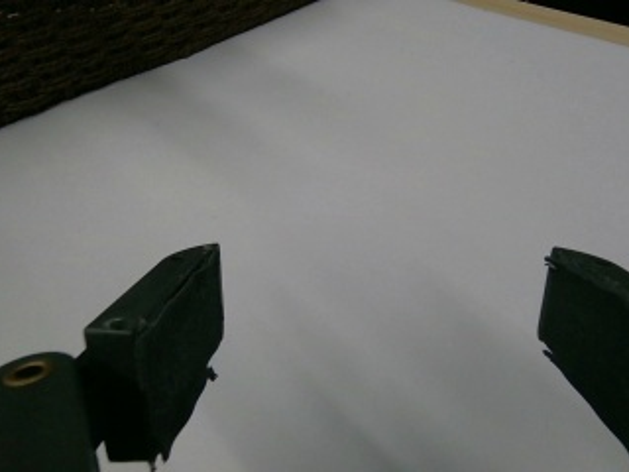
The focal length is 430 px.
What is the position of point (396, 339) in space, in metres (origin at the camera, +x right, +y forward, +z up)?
(0.036, 0.186, -0.045)

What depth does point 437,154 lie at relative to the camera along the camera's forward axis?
270mm

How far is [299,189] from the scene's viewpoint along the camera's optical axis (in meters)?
0.258

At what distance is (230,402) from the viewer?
0.573 ft

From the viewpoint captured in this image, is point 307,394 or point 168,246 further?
point 168,246

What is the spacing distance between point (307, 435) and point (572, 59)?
352 millimetres

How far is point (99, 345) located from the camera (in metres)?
0.066

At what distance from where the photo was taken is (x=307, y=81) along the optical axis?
1.135ft

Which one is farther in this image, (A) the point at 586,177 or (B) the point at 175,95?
(B) the point at 175,95

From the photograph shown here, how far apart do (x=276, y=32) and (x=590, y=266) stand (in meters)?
0.408

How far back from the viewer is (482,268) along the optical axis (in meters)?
0.206

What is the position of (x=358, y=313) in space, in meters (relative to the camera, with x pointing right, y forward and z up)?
(0.021, 0.196, -0.036)

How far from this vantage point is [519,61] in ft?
1.115

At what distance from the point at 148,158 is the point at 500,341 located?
24.3 cm

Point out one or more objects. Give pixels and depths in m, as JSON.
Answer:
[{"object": "basket", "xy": [71, 50], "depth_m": 0.337}]

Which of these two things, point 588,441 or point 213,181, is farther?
point 213,181

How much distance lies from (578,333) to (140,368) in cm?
7.7

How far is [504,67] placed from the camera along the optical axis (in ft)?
1.102
